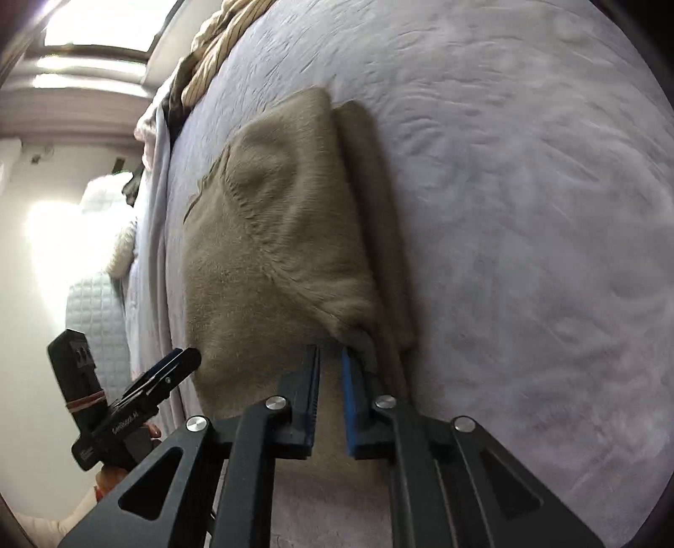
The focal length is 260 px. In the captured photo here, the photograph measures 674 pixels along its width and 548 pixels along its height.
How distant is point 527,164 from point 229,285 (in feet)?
0.548

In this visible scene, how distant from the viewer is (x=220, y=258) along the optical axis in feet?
0.531

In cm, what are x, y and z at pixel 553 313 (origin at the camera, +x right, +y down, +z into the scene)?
(7.1, 0.8, 6.2)

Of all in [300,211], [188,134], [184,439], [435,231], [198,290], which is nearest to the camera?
[184,439]

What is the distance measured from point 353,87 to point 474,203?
0.114 m

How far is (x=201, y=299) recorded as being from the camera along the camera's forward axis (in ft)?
0.568

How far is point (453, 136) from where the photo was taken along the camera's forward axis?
0.288 ft

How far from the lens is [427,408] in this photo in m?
0.092

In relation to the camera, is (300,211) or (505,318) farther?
(300,211)

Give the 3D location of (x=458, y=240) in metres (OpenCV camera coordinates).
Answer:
(0.046, -0.018, 0.087)

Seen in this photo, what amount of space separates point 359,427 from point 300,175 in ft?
0.381

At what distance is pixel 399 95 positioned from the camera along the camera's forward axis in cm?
10.6

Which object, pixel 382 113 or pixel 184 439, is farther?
pixel 382 113

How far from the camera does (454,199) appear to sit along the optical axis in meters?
0.088

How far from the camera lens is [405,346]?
109mm

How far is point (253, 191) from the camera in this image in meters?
0.143

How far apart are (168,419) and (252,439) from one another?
55.8 centimetres

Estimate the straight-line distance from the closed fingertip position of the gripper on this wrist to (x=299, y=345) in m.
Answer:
0.021

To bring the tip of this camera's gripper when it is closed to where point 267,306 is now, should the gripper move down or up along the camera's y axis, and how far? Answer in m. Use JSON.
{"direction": "up", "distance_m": 0.027}

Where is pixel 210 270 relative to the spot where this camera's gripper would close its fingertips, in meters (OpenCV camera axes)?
(-0.089, -0.049, 0.038)

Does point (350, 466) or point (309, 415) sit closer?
point (309, 415)

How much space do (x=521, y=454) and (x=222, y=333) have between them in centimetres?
17.4

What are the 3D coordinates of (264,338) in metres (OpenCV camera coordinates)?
(-0.040, 0.028, 0.141)

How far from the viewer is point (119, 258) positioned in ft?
2.966

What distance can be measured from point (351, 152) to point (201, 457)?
0.144 meters

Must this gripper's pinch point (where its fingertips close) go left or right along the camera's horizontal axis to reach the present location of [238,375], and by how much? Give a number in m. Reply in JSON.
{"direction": "left", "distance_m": 0.064}

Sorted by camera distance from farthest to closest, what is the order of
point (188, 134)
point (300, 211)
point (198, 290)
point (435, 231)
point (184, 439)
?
point (188, 134)
point (198, 290)
point (300, 211)
point (435, 231)
point (184, 439)
